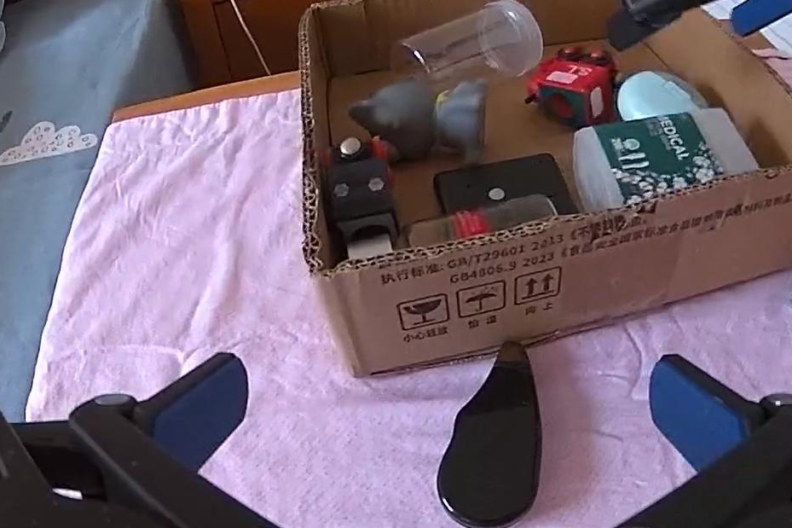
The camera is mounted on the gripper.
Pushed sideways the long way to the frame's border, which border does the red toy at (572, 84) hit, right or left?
left

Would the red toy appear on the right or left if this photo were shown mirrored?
left

